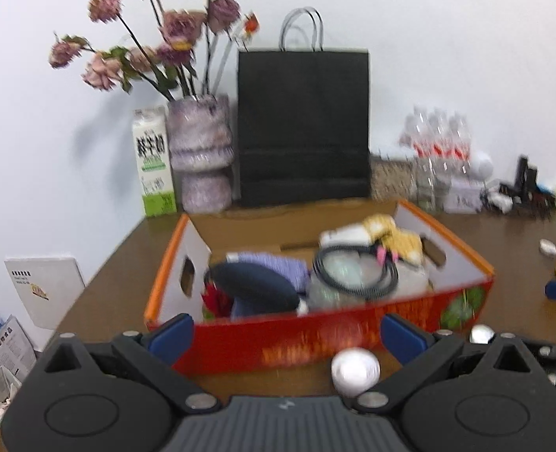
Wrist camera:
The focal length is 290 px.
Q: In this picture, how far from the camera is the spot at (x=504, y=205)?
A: approx. 57.2 cm
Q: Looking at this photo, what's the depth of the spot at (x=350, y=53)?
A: approx. 47.1 cm
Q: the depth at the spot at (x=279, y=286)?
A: approx. 22.4 cm
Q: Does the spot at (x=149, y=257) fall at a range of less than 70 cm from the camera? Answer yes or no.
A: yes
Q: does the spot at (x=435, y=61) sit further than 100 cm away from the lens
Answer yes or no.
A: no
